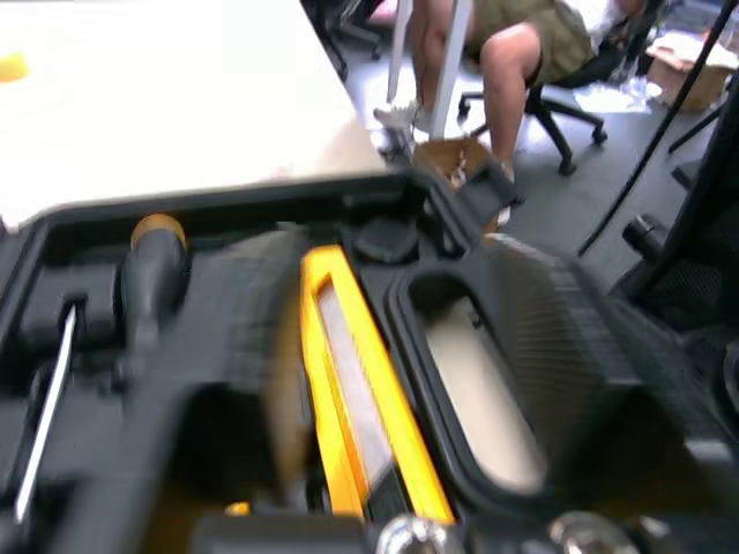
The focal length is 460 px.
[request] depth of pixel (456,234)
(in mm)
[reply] About 209 millimetres from the camera.
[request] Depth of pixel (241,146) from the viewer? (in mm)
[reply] Close to 328 millimetres.
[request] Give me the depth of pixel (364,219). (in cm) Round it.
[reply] I'd estimate 23 centimetres.
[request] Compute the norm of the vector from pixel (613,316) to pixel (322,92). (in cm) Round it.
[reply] That's roughly 39 centimetres.
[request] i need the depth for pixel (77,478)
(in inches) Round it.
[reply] 5 inches from the camera.
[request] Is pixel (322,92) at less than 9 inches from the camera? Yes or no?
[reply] no
